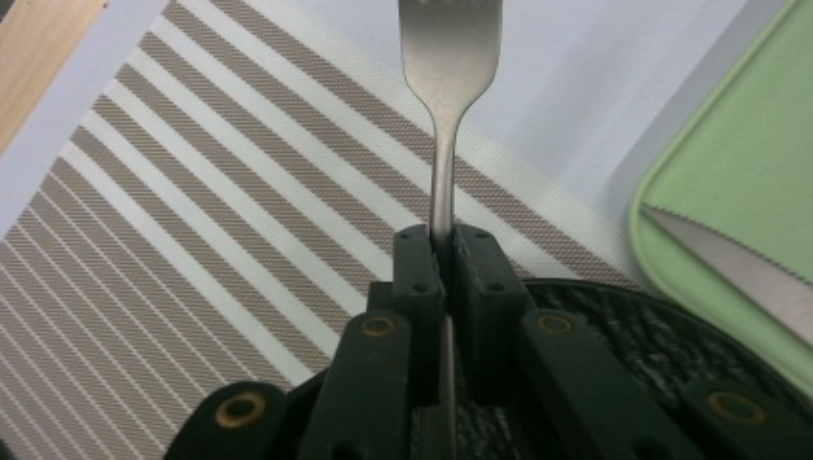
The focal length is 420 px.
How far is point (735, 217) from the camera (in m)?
0.166
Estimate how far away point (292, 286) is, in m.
0.210
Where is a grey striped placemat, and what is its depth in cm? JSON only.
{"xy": [196, 244], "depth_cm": 22.4}
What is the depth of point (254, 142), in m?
0.221
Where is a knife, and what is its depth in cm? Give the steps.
Position in the image: (775, 290)
Opposite edges: (725, 278), (747, 249)
Size in the image = √((747 - 725)² + (278 - 249)²) = 36 px
Physical size ≈ 1.4 cm
Distance = focal length × physical size / size in the image = 420 × 1.4 / 36 = 16.3 cm
